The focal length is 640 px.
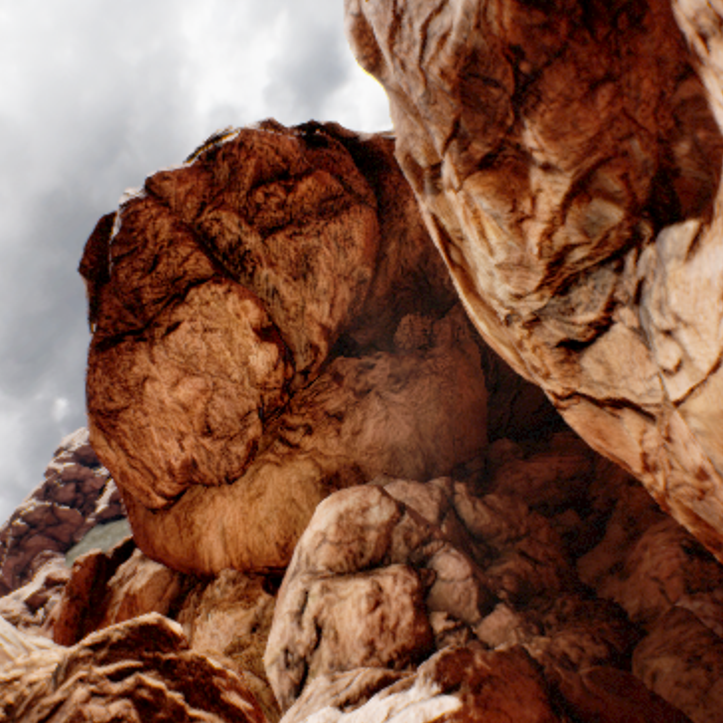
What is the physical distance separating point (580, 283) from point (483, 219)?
10.2 feet

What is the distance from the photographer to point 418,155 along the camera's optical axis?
17.3m

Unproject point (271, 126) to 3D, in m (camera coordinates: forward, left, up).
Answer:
(34.72, 5.03, 12.92)

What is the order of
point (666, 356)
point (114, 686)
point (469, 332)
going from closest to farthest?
point (666, 356), point (114, 686), point (469, 332)

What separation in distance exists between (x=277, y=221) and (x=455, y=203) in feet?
56.5

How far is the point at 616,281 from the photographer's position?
11.4 metres

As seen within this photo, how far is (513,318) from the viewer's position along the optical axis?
1565 centimetres

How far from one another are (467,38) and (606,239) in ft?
13.5

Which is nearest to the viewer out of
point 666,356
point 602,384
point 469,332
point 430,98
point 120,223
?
point 666,356

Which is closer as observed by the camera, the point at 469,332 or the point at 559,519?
the point at 559,519

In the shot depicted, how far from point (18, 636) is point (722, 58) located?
42.4m

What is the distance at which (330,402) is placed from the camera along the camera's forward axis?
37.7 m

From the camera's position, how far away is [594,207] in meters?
11.2

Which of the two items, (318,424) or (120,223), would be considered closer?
(120,223)

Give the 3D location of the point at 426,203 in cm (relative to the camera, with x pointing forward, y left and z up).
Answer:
(1837, -179, 451)

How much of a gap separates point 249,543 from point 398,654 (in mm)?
12562

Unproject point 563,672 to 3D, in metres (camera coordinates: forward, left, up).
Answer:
(17.86, -5.49, -8.55)

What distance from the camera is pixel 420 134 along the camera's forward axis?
16.8m

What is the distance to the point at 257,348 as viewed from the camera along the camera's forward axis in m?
30.8

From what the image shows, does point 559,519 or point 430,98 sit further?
point 559,519

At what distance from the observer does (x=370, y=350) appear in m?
39.6

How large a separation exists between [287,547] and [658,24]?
106ft

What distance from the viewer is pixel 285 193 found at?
1228 inches
